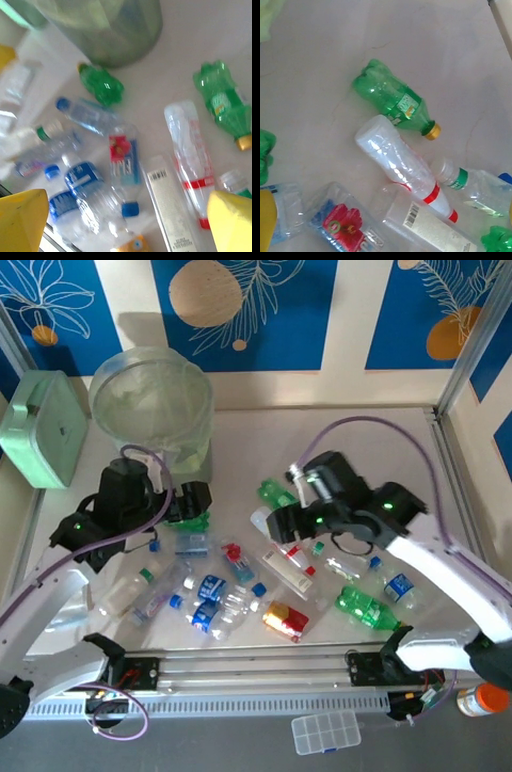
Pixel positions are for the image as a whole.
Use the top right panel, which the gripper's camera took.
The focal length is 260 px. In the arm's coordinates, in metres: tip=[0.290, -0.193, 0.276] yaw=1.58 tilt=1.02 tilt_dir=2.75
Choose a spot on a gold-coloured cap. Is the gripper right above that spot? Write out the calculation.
Gold-coloured cap: pixel (432, 130)
Where the gripper would land: (282, 220)
Gap right in the picture ~ 0.208 m
Gap up in the picture ~ 0.137 m
Picture right, in the arm's axes = (cos(yaw), sin(yaw)) = (cos(1.58), sin(1.58)) = (-0.009, 1.000)
Picture up, in the arm's axes = (-sin(yaw), cos(yaw)) = (-1.000, -0.009)
Move = gap right * picture right + gap up * picture up = 0.208 * (-0.009, 1.000) + 0.137 * (-1.000, -0.009) = (-0.139, 0.207) m
New position = tip + move = (0.290, -0.193) + (-0.139, 0.207) = (0.151, 0.014) m
Length of the move = sqrt((-0.139)**2 + 0.207**2) = 0.249 m
Lined up (within 0.02 m)? 0.249 >= 0.02, so no
